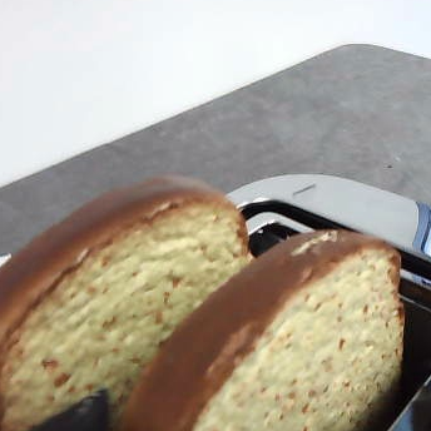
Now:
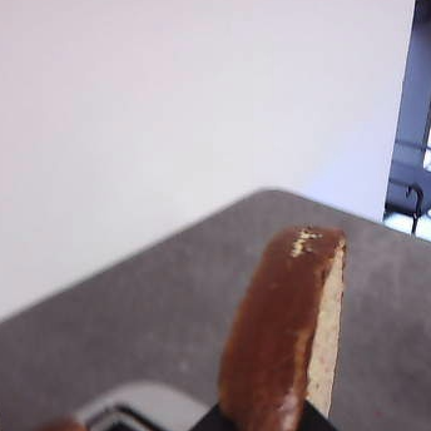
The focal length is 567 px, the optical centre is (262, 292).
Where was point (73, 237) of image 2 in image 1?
[120, 69]
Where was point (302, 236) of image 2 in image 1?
moved
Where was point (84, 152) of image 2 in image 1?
out of view
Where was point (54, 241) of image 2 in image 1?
[96, 70]
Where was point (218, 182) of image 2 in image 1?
[298, 24]
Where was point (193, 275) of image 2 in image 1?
[276, 130]
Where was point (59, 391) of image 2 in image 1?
hidden
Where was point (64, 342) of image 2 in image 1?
hidden
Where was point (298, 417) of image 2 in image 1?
on the gripper
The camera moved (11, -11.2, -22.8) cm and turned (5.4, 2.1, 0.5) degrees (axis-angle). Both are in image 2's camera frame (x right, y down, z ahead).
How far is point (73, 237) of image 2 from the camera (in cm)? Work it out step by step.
In image 1: (120, 69)
Lens distortion: small
Corrected for the turn = (120, 69) rotated by (-5.4, -2.1, -0.5) degrees = (101, 128)
Disparity in y = 128 - 237 = -109 px
Pixels from centre = 128 - 292 = -164 px
Depth = (focal length * move down - pixels from centre * move ahead) / disparity = (567 * (-11.2) - (-164) * (-22.8)) / (-109) = (-6350.4 - 3739.2) / (-109) = -10089.6 / (-109) = 92.6 cm
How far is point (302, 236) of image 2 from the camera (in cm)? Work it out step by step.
In image 1: it moved, so can't triangulate
Depth ≈ 12.9 cm
